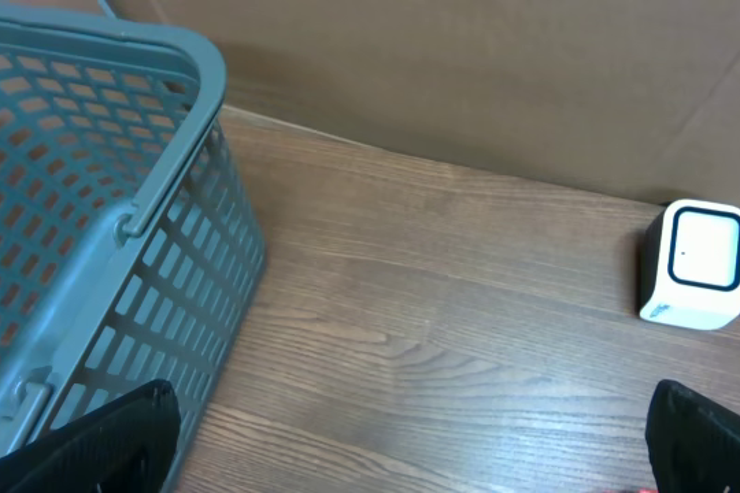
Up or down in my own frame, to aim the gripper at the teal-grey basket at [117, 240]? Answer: down
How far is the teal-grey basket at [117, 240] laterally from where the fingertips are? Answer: left: 0.181 metres
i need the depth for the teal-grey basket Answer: 0.277 metres
